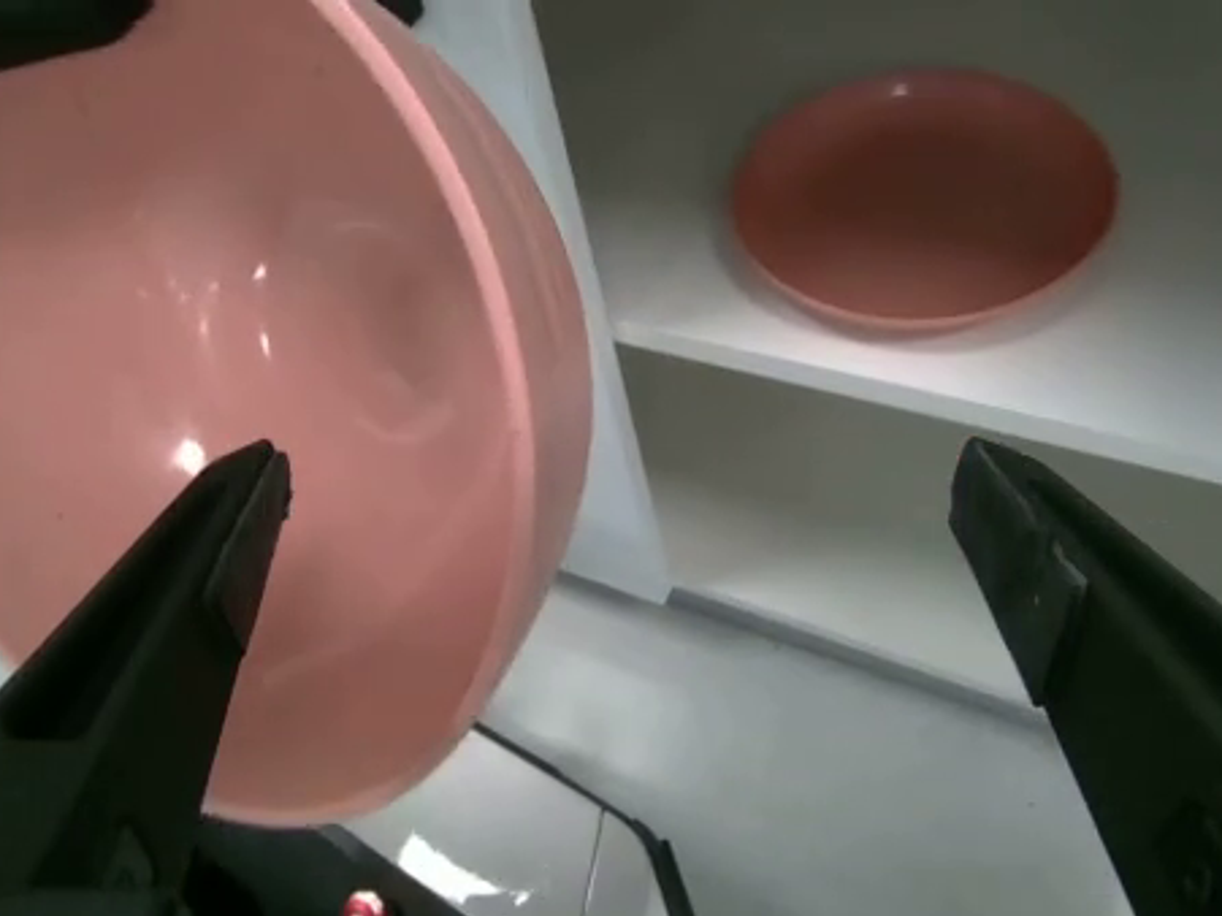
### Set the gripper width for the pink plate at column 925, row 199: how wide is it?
16.4 centimeters

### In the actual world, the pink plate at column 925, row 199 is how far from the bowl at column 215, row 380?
36.6 centimeters

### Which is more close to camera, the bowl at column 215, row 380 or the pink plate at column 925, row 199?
the bowl

